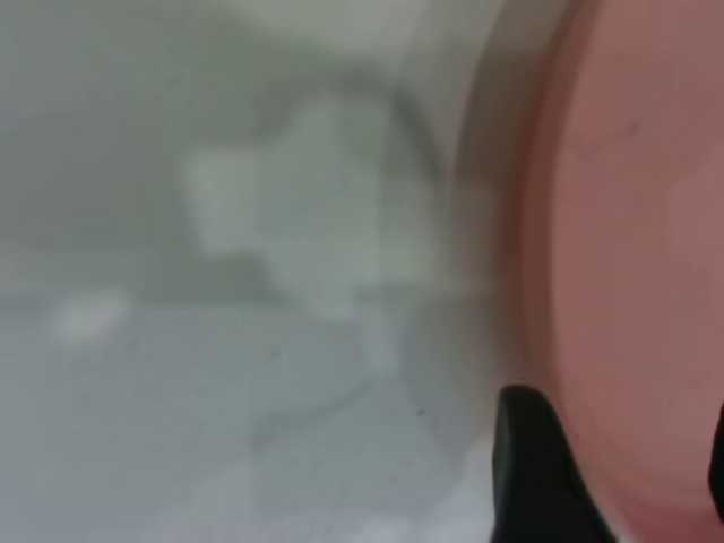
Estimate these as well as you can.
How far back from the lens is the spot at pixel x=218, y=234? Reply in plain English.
The spot at pixel x=218, y=234 sits about 0.139 m away.
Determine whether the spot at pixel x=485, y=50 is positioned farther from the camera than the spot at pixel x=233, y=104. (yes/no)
yes
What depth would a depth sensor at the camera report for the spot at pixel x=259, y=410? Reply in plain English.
The spot at pixel x=259, y=410 sits about 0.148 m away.
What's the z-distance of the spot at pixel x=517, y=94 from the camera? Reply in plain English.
The spot at pixel x=517, y=94 sits about 0.165 m away.
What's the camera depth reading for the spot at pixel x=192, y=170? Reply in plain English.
Its depth is about 0.135 m.
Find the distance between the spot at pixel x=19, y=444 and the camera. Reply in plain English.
Roughly 0.128 m.
